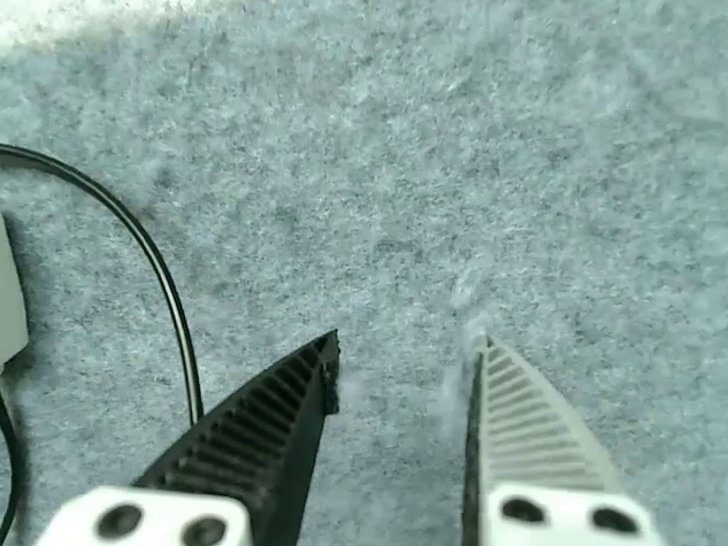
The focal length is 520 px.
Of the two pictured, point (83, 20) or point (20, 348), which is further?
point (20, 348)

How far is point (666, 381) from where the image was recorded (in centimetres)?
16.0

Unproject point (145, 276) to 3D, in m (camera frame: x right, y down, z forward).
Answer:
(-0.067, 0.001, 0.161)

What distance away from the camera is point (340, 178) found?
14.7 cm

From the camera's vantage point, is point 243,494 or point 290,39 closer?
point 243,494

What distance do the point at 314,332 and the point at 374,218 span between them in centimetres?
4.1

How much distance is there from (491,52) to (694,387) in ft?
0.388

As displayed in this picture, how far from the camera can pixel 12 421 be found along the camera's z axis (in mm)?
183

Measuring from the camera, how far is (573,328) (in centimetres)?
15.7

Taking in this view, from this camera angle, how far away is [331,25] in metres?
0.133

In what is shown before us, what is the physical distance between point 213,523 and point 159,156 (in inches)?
4.22

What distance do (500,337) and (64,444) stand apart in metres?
0.156

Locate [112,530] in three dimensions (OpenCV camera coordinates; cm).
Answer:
(-3.5, 3.6, 7.2)

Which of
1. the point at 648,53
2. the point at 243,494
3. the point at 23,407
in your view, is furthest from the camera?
the point at 23,407

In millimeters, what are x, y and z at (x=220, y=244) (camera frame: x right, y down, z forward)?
(-43, -9, 155)

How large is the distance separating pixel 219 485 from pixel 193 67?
10.7cm

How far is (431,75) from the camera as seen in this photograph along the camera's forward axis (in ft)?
0.445

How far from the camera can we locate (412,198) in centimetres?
14.7

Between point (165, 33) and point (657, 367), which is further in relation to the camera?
point (657, 367)

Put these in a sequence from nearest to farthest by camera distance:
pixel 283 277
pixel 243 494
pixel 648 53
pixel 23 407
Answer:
pixel 243 494, pixel 648 53, pixel 283 277, pixel 23 407

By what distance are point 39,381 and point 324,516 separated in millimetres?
109

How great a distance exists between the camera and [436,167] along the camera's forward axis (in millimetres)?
144

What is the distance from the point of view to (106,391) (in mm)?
176
